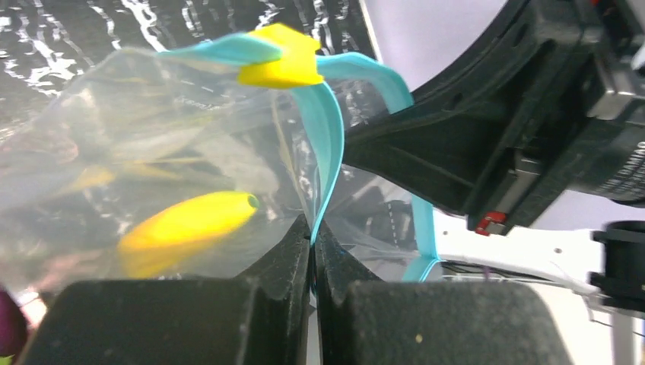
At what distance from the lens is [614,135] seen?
0.101m

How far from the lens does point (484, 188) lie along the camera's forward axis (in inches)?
5.95

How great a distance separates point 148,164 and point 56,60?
12.6cm

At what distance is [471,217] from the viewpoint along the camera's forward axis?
0.164 metres

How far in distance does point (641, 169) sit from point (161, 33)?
42.8cm

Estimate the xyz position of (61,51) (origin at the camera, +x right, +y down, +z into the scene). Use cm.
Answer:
(-24.7, -13.0, 31.4)

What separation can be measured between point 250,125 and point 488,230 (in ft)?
1.103

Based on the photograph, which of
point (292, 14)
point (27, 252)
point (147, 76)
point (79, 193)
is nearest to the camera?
point (27, 252)

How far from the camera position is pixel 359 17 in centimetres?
60.6

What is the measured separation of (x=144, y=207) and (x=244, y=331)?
359 millimetres

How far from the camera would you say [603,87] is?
90 millimetres

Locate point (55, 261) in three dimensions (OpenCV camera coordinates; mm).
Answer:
(-230, 67, 286)

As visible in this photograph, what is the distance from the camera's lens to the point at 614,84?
0.090m

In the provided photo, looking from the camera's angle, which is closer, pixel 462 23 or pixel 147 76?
pixel 147 76

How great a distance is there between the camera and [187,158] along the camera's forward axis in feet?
1.271

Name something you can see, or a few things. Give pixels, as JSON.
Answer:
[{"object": "zipper", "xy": [328, 129]}]

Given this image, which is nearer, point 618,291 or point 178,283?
point 178,283

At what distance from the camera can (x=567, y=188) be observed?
0.435ft
